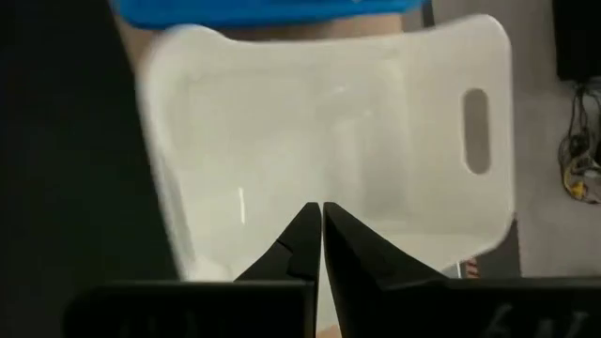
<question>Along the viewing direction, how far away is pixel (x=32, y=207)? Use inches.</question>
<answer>10.8 inches</answer>
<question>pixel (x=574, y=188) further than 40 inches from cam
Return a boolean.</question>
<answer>true</answer>
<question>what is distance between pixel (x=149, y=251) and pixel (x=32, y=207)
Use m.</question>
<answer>0.109 meters</answer>
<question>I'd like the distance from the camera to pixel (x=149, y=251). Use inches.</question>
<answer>12.4 inches</answer>
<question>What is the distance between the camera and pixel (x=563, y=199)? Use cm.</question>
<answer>222.4 centimeters</answer>
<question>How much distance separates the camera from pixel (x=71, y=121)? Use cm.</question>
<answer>28.1 centimeters</answer>
